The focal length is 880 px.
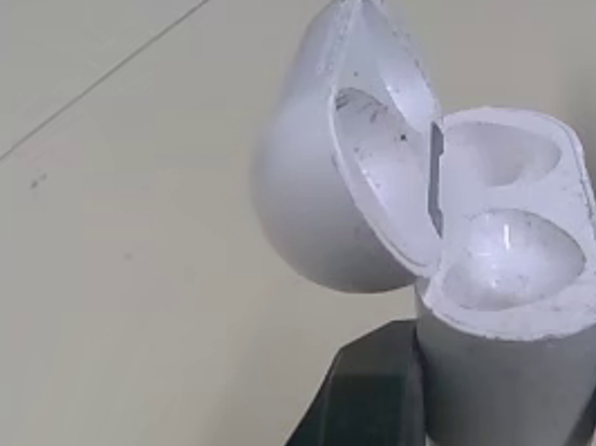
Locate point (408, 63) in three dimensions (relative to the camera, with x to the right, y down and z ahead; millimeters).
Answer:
(13, -19, 106)

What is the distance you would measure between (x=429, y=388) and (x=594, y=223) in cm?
2.5

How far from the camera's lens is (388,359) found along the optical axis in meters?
0.086

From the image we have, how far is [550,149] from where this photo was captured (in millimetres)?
103

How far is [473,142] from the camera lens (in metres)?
0.104

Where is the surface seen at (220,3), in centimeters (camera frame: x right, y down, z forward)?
(-4.4, -13.1, 55.1)

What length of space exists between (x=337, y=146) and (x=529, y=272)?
0.024 meters

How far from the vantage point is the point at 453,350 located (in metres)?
0.083

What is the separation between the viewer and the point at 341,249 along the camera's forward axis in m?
0.083

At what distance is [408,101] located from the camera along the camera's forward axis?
0.328 ft

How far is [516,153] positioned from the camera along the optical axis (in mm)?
104

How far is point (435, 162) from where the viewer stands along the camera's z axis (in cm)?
9.8

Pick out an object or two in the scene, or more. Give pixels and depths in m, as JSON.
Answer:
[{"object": "earbud case", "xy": [487, 265], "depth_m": 0.088}]
